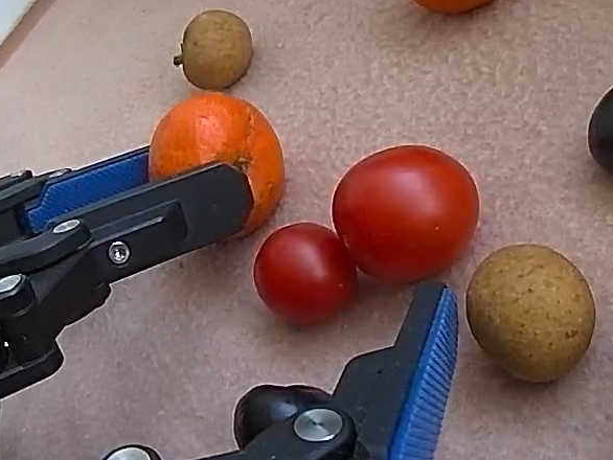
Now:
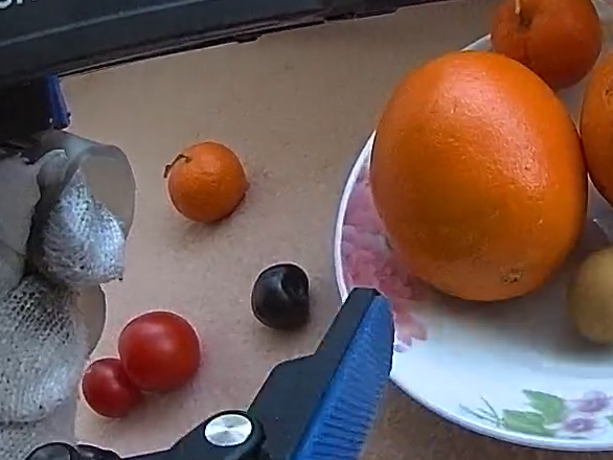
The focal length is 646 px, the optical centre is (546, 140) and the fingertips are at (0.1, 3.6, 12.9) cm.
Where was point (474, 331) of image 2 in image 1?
out of view
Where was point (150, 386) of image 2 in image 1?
[383, 268]
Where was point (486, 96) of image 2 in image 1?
out of view
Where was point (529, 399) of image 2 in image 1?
out of view
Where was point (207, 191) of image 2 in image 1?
out of view
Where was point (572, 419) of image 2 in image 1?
out of view
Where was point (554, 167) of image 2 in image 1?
out of view
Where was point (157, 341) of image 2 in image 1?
[410, 195]
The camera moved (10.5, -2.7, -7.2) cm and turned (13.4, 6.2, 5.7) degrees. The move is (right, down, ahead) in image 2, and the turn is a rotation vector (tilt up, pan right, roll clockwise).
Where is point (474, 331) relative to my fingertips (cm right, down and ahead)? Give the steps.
In image 1: out of view, so can't triangulate
Estimated depth ≈ 18.0 cm
Right of the camera ≈ -2.1 cm
Down from the camera ≈ 5.6 cm
From the fingertips = (right, down, depth) - fingertips = (-2.1, 5.6, 18.0) - (0.1, 3.6, 12.9) = (-2.2, 2.0, 5.1) cm
Between the fingers? no
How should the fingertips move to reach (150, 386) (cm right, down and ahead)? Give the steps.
In image 1: (383, 268)
Lens distortion: too large to triangulate
Estimated depth ≈ 19.4 cm
Right of the camera ≈ -14.8 cm
Down from the camera ≈ 9.2 cm
From the fingertips = (right, down, depth) - fingertips = (-14.8, 9.2, 19.4) - (0.1, 3.6, 12.9) = (-14.9, 5.6, 6.5) cm
Between the fingers? no
